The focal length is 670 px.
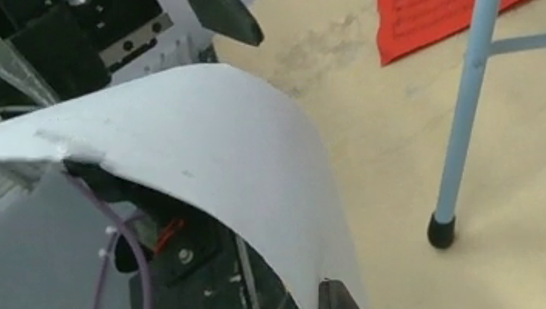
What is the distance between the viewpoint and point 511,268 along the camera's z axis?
444 mm

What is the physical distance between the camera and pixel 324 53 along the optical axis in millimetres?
722

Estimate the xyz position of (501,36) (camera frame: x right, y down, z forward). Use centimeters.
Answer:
(19.8, -10.2, 56.0)

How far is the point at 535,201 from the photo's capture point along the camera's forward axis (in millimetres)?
457

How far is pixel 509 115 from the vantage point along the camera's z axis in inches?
20.13

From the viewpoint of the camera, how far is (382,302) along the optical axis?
1.637 feet

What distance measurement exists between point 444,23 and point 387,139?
12.8 centimetres

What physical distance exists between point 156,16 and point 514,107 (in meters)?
0.28

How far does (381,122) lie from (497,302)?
0.703 ft

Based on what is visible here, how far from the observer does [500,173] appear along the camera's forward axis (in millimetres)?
488

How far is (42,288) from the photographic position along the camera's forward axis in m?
0.82

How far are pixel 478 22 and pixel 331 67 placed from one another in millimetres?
335

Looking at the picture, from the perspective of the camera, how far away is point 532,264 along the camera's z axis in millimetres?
434

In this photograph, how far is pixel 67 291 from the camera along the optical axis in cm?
77.9

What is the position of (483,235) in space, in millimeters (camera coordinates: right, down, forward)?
(151, 58, 470)

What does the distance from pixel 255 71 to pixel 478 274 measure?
1.358ft

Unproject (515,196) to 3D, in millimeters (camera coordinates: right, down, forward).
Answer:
(174, 31, 469)
